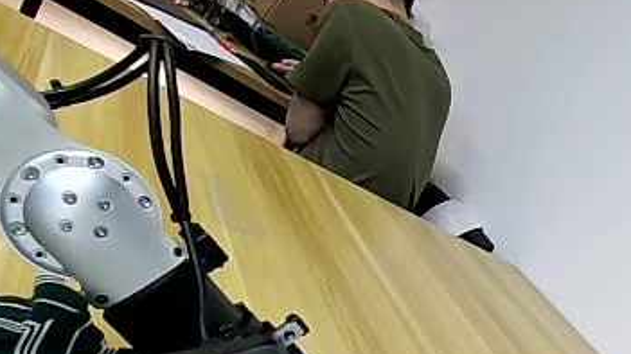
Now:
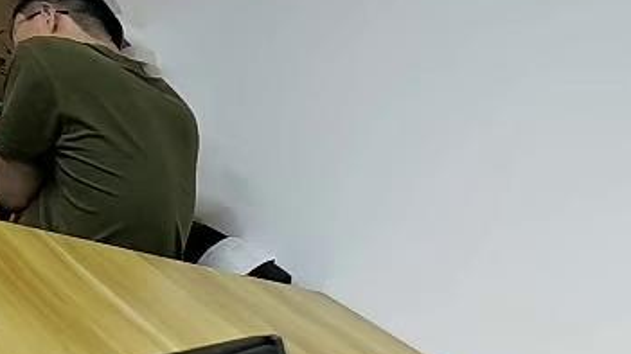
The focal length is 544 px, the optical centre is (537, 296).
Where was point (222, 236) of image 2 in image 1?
[446, 197]
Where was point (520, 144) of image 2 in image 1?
out of view
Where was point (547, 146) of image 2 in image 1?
out of view
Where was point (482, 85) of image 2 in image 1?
out of view
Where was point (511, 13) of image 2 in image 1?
out of view
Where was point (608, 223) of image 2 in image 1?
out of view
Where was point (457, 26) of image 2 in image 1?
out of view
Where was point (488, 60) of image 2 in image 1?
out of view
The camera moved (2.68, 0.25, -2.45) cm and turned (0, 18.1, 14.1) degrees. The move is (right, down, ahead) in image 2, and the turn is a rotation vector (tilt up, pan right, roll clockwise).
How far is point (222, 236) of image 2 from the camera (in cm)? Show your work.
Match in image 1: (446, 197)
Lens distortion: small
Without the rotation = (446, 197) rotated by (0, -18.1, -14.1) degrees = (229, 236)
Parallax in x = 229 - 222 = 7 px, too small to triangulate
Depth ≈ 129.4 cm
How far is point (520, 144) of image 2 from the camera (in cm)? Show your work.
Match in image 1: out of view, so can't triangulate
Depth ≈ 95.6 cm
